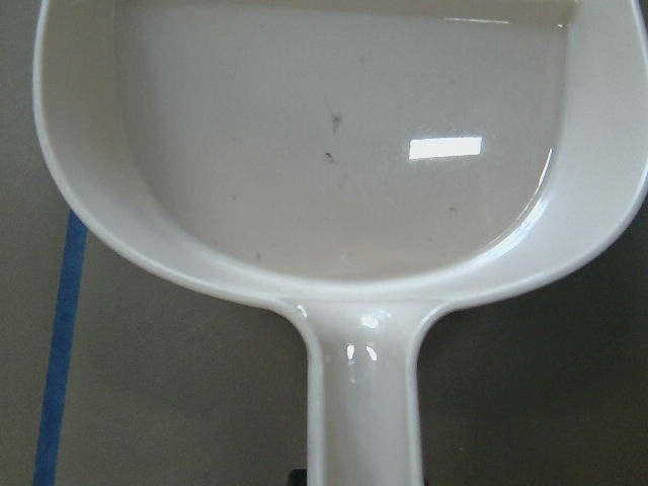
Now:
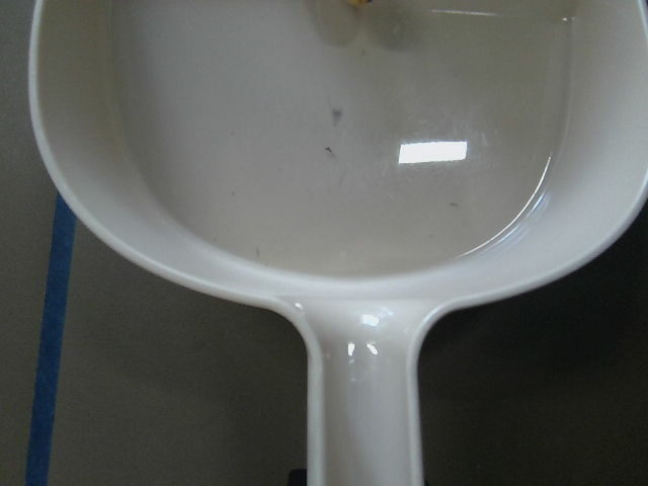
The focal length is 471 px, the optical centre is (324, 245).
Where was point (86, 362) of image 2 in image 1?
[97, 352]
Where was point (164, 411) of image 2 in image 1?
[169, 397]
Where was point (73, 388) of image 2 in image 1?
[84, 376]
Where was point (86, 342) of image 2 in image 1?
[97, 333]
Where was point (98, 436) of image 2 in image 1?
[107, 421]
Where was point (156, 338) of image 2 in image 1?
[163, 329]
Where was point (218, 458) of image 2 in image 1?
[219, 441]
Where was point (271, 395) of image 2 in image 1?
[270, 382]
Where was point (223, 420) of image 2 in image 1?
[224, 406]
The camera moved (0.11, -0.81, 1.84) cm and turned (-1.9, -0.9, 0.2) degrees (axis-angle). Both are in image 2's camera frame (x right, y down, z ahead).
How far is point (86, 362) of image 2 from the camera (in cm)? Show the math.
In image 1: (97, 352)
Lens distortion: small
Corrected for the turn = (97, 352) rotated by (1.9, 0.9, -0.2) degrees = (108, 336)
Parallax in y = 336 - 362 = -26 px
Pixels from centre = 336 - 245 = 91 px
Depth = (focal length * move down - pixels from centre * move ahead) / parallax = (471 * (-0.81) - 91 * 1.84) / (-26) = (-381.51 - 167.44) / (-26) = -548.95 / (-26) = 21.1 cm
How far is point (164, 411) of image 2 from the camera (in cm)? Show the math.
In image 1: (169, 397)
Lens distortion: small
Corrected for the turn = (169, 397) rotated by (1.9, 0.9, -0.2) degrees = (179, 380)
Parallax in y = 380 - 411 = -31 px
Pixels from centre = 380 - 245 = 135 px
Depth = (focal length * move down - pixels from centre * move ahead) / parallax = (471 * (-0.81) - 135 * 1.84) / (-31) = (-381.51 - 248.4) / (-31) = -629.91 / (-31) = 20.3 cm
